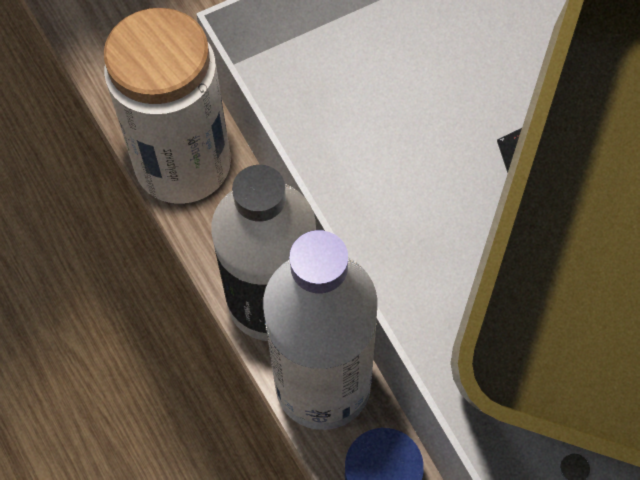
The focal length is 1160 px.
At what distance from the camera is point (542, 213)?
2.413 feet

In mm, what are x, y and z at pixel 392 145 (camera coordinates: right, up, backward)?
(53, 69, -850)

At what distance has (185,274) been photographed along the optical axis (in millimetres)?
828

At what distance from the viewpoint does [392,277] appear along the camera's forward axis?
31.64 inches

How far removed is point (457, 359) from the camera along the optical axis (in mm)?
657

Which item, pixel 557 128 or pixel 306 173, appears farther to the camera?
pixel 306 173

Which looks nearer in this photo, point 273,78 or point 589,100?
point 589,100

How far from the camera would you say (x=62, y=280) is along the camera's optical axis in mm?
1510

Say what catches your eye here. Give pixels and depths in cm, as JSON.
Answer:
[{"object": "bottle", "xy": [256, 240], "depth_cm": 67.4}]

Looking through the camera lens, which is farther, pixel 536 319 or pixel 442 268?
pixel 442 268

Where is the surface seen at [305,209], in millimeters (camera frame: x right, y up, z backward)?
(-9, 18, -695)

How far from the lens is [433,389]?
768mm

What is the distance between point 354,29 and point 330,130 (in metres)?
0.092

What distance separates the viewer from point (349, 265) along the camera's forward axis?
2.063 feet

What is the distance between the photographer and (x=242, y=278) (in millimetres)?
700

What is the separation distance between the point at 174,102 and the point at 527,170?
221mm

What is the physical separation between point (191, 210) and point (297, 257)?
0.253 meters

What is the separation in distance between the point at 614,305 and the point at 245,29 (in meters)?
0.333
